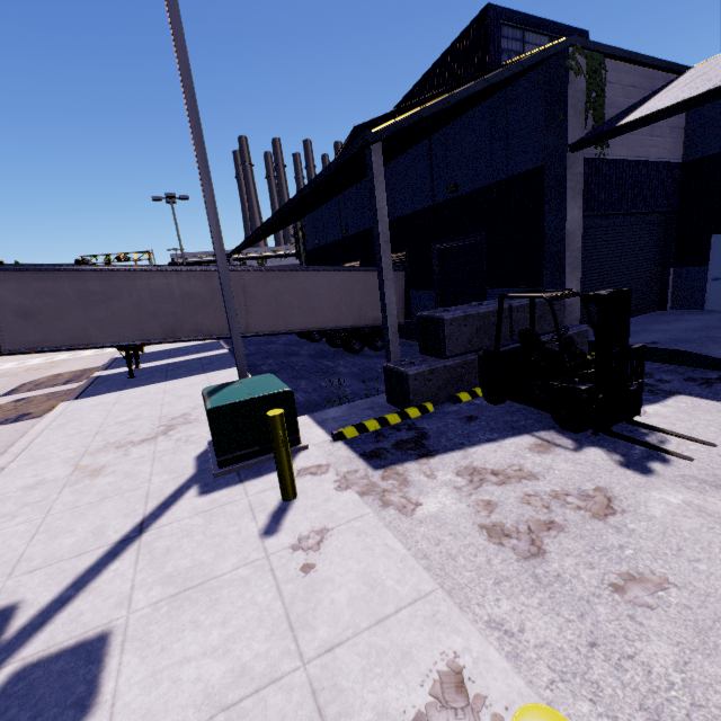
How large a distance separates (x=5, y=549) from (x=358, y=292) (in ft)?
46.2

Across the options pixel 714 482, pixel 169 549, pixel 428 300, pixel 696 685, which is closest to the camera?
pixel 696 685

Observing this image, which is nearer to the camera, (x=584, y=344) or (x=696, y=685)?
(x=696, y=685)

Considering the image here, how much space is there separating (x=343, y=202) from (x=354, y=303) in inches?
356

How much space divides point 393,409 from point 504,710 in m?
5.86

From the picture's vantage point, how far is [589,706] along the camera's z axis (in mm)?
2318

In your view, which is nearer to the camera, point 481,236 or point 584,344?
point 584,344

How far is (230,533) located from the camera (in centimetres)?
415

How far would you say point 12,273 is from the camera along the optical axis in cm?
1130

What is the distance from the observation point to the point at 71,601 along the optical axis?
345cm

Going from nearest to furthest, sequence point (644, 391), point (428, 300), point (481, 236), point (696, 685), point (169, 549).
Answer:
point (696, 685), point (169, 549), point (644, 391), point (481, 236), point (428, 300)

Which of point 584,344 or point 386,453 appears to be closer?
point 386,453

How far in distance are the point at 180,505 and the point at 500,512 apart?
4.09m

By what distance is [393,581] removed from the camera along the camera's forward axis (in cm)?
325

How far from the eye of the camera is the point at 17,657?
116 inches

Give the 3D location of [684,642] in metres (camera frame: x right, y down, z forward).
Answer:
(2.36, 2.05, 2.62)

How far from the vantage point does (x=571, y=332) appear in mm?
9500

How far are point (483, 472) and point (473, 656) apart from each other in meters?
2.69

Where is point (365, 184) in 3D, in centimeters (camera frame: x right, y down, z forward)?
(27, -946, 1934)

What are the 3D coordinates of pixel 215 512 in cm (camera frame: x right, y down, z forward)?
(-184, 193, 459)

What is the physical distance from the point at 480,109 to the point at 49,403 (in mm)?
17354

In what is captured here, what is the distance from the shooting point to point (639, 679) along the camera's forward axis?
2.43 m

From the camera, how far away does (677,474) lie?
451 cm
